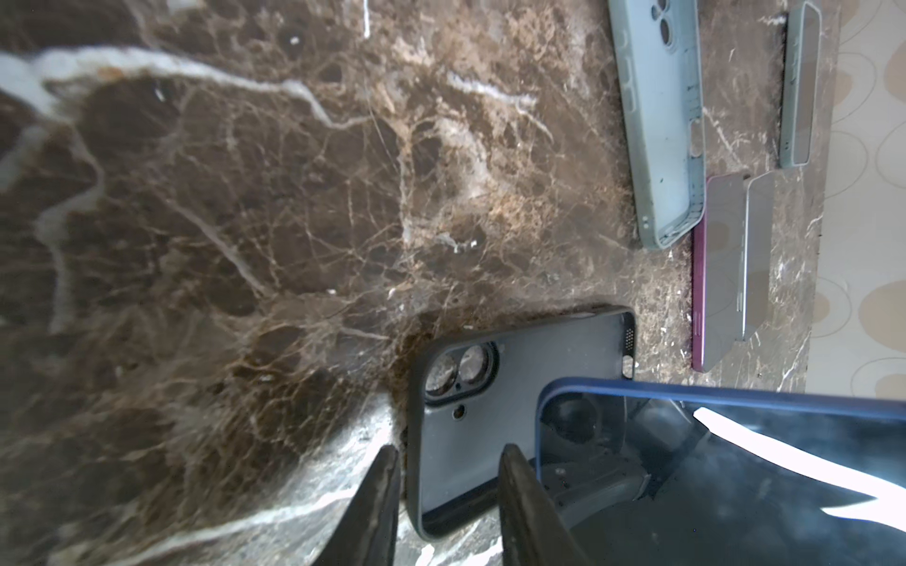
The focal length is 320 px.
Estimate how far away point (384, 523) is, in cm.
7.3
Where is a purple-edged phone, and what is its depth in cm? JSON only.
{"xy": [718, 234], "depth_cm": 24.7}
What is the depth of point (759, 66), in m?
0.29
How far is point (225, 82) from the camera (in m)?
0.08
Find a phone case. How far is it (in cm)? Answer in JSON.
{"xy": [656, 28], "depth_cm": 18.8}
